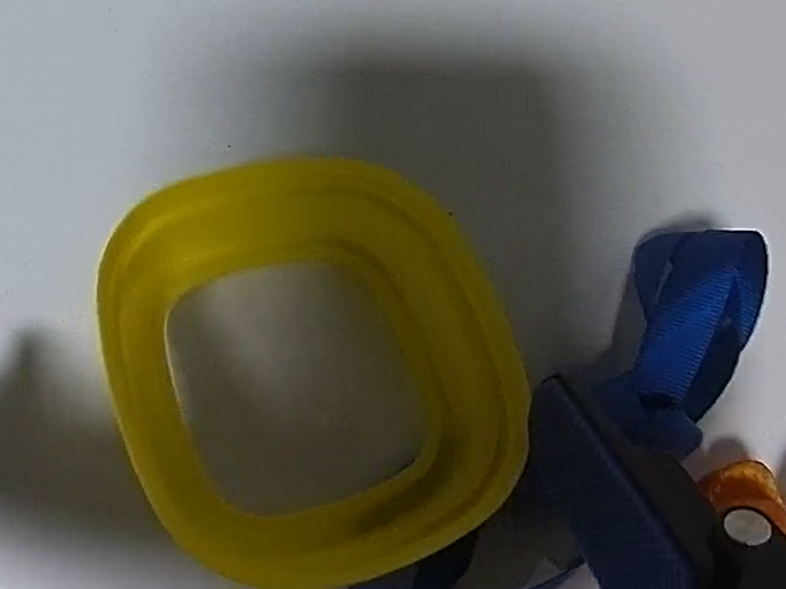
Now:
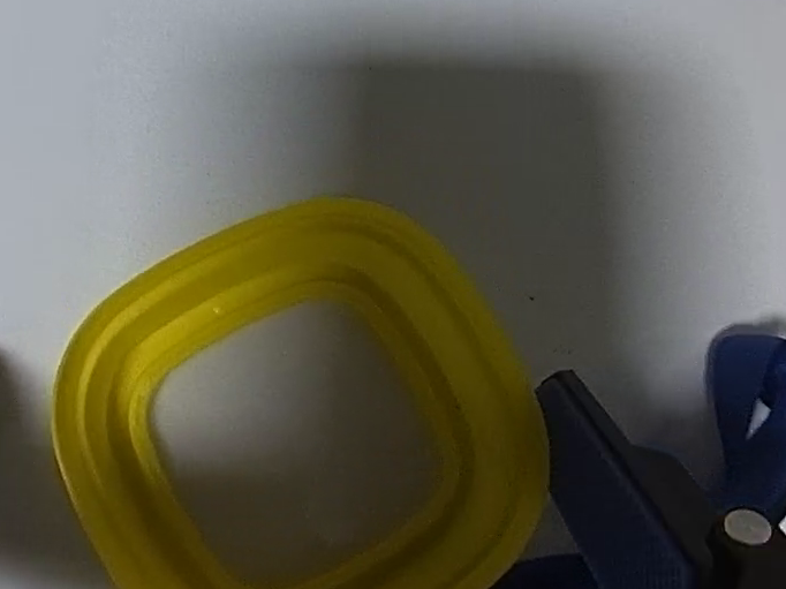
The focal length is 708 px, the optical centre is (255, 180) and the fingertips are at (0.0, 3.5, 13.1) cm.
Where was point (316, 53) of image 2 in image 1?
[287, 48]
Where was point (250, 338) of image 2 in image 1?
[240, 284]
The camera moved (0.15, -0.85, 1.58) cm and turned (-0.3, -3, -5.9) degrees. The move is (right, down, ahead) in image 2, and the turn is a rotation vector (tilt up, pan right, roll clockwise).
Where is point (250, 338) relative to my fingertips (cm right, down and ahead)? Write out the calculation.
In image 1: (240, 284)
Lens distortion: small
With the camera's turn undone = (240, 284) rotated by (0.3, 3, 5.9) degrees = (267, 280)
Disparity in y = 280 − 338 = -58 px
Pixels from centre = 280 − 180 = 100 px
Depth = (focal length × move down − pixels from centre × move ahead) / disparity = (708 × (-0.85) − 100 × 1.58) / (-58) = (-601.8 − 158) / (-58) = -759.8 / (-58) = 13.1 cm
Right of the camera = (x − centre x) × depth / focal length = (250 − 255) × 13.1 / 708 = -0.1 cm
Down from the camera = (y − centre y) × depth / focal length = (338 − 180) × 13.1 / 708 = 2.9 cm
From the fingertips = (right, down, depth) − fingertips = (-0.1, 2.9, 13.1) − (0.0, 3.5, 13.1) = (-0.1, -0.6, 0.0) cm
Between the fingers? yes
